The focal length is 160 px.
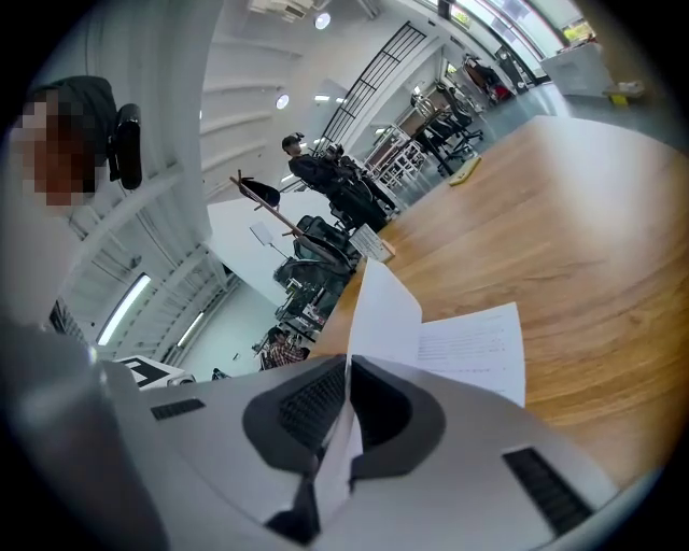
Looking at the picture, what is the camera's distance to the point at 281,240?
3517mm

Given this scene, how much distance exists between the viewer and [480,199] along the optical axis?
30.8 cm

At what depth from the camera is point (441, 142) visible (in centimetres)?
173.5

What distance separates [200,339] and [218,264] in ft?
7.546

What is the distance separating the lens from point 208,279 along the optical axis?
12.028ft

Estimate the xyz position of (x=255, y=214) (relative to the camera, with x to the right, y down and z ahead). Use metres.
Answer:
(-2.179, -1.476, 3.416)

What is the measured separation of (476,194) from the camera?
334mm

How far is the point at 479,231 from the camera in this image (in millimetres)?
259

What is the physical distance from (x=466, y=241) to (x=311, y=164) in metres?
1.649

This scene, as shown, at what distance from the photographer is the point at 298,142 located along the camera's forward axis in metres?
1.398

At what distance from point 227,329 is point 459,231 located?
5.406 metres

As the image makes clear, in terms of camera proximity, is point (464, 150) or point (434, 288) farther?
point (464, 150)

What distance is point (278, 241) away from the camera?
3.468m

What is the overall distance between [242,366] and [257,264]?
301.8cm

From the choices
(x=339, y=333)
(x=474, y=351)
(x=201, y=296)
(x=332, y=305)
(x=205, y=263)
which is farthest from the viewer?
(x=201, y=296)

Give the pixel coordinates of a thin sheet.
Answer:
(383, 308)

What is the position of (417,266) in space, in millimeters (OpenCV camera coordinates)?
(168, -26, 376)

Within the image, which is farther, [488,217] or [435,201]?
[435,201]
